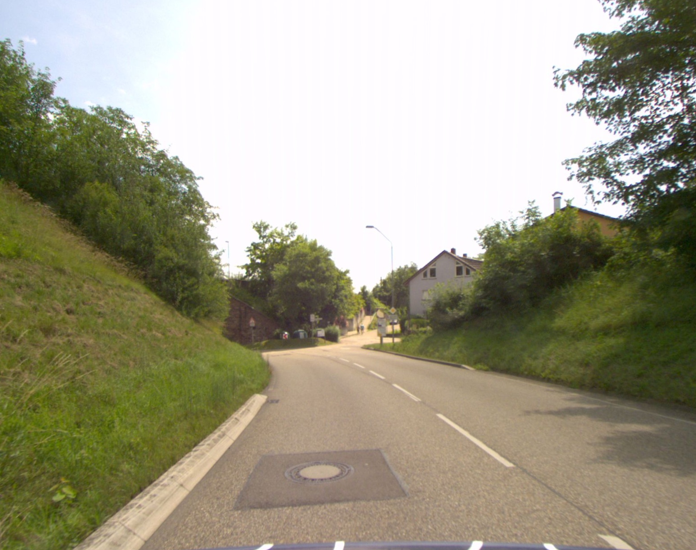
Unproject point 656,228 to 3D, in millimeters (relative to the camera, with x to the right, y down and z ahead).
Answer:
(7922, -1130, 10958)

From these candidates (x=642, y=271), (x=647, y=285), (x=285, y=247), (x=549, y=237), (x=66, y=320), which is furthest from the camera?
(x=285, y=247)

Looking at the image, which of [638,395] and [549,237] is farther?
[549,237]

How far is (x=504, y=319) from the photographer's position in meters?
18.2

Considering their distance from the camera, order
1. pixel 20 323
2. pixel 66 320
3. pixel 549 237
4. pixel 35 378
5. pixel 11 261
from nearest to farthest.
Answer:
pixel 35 378, pixel 20 323, pixel 66 320, pixel 11 261, pixel 549 237

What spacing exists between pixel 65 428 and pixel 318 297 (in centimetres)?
4196

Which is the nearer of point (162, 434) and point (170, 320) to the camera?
point (162, 434)

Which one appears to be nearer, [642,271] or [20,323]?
[20,323]

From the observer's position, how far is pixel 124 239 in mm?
16751

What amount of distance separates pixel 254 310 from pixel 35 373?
47.8 m

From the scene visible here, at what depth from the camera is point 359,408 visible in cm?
869

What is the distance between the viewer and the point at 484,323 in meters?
19.9

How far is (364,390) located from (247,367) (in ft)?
15.2

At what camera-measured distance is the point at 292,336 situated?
5331 cm

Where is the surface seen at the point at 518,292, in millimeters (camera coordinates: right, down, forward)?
(7252, 826, 17590)

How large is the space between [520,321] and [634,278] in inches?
195

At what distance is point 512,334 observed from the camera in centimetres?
1672

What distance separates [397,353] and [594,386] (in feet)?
53.6

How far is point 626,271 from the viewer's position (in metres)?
13.6

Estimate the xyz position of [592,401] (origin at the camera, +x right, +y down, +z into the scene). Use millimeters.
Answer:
(5239, 2720, 8497)

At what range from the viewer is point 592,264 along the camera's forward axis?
16287mm

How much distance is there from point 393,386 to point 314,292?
1306 inches

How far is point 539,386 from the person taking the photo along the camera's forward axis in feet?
38.8
